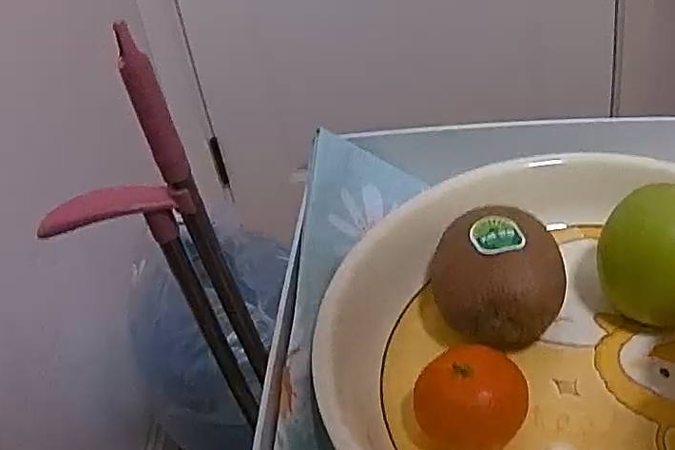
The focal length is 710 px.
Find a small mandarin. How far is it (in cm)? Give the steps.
Pixel: (469, 402)
Endpoints: (412, 403), (528, 403)
Apparent span = 528 - 412 = 116 px
Actual span ≈ 3.7 cm
Distance from the camera = focal length × actual span / apparent span = 710 × 3.7 / 116 = 22.6 cm
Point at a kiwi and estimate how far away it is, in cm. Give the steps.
Pixel: (497, 279)
Endpoints: (435, 248), (562, 305)
Apparent span = √((562 - 435)² + (305 - 248)²) = 139 px
Actual span ≈ 5.1 cm
Distance from the camera = focal length × actual span / apparent span = 710 × 5.1 / 139 = 26.1 cm
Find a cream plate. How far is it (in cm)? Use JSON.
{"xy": [348, 402], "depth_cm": 22.7}
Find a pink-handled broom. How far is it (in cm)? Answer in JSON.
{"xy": [148, 107], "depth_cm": 40.3}
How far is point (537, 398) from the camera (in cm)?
25.1
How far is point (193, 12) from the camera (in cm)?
111.9
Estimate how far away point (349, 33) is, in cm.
116.8
